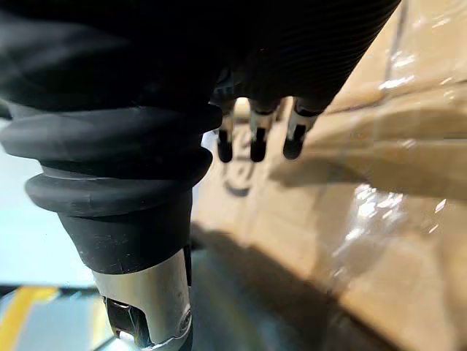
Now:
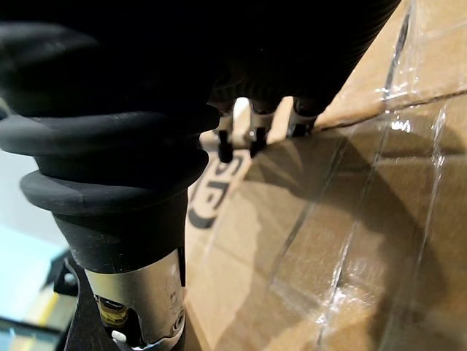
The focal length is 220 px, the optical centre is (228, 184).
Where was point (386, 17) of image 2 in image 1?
on the gripper
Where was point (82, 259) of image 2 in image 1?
on the gripper
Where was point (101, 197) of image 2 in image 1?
on the gripper
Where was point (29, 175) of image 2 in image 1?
on the gripper
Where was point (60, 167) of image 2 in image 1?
on the gripper
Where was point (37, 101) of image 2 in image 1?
on the gripper
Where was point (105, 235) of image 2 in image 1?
on the gripper
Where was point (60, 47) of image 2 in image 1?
on the gripper
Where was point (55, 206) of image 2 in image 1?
on the gripper
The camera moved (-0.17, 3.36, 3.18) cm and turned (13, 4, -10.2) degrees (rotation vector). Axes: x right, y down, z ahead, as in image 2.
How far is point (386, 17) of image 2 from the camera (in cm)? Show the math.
In image 1: it moves with the camera, so can't triangulate
Depth ~ 5.8 cm
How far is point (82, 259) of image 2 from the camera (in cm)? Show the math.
In image 1: it moves with the camera, so can't triangulate
Depth ~ 6.5 cm
